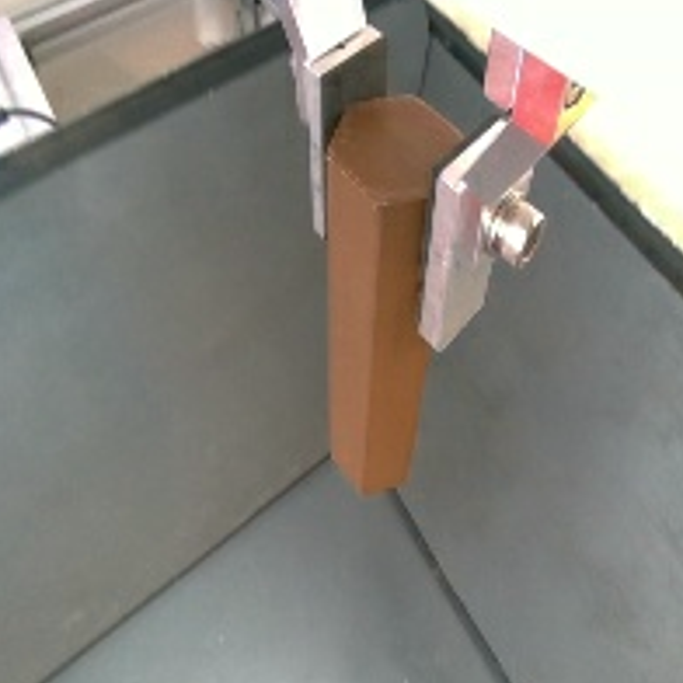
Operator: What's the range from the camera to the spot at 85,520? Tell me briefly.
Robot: In camera coordinates, the spot at 85,520 has a depth of 34 centimeters.
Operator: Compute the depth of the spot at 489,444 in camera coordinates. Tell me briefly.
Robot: Along the camera's viewing axis, the spot at 489,444 is 36 centimeters out.
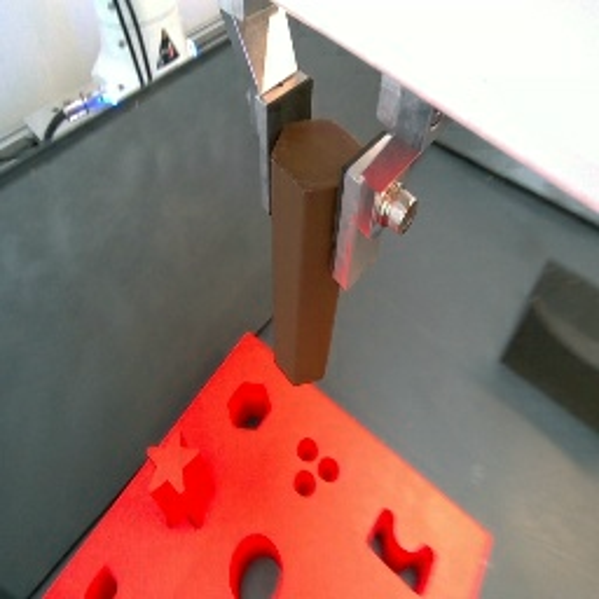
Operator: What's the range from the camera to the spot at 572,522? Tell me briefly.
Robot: In camera coordinates, the spot at 572,522 has a depth of 31 centimeters.
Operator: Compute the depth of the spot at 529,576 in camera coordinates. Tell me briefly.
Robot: Along the camera's viewing axis, the spot at 529,576 is 29 centimeters out.
